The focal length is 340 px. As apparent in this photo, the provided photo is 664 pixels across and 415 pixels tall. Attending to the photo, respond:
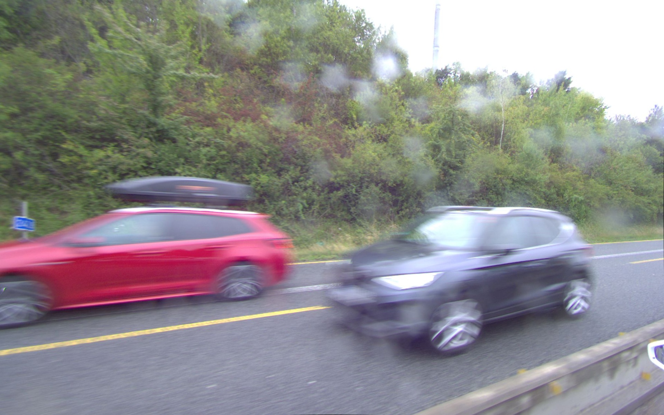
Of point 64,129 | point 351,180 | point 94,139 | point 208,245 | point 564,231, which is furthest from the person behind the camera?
point 351,180

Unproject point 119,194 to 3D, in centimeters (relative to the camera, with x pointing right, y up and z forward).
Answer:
(-675, 45, 1070)

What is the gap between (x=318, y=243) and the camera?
20.1 feet

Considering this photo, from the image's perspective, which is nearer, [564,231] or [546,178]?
[564,231]

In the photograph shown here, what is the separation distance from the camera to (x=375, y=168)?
15.6 m

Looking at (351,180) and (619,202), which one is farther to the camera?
(619,202)

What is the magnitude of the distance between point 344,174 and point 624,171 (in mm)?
27794

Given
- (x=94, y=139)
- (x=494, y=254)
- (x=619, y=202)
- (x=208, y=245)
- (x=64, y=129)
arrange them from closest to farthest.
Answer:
(x=494, y=254)
(x=208, y=245)
(x=64, y=129)
(x=94, y=139)
(x=619, y=202)

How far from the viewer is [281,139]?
13043 millimetres

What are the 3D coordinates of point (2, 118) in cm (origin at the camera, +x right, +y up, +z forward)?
(-896, 238, 920)

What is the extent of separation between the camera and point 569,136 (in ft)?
97.7

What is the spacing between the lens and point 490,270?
432 cm

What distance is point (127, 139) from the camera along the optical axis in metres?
10.4

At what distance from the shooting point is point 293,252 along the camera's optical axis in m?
5.78

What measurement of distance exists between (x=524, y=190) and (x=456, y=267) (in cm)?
1826

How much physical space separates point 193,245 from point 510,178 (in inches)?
810

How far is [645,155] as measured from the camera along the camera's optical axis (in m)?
35.9

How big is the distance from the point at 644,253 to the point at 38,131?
65.9 feet

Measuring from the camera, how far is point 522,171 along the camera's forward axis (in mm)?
20966

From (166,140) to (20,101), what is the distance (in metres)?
3.96

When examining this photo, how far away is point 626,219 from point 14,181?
131 feet

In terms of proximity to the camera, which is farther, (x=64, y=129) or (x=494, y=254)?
(x=64, y=129)

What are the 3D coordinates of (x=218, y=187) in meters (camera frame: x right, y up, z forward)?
(-4.27, 0.78, 12.52)
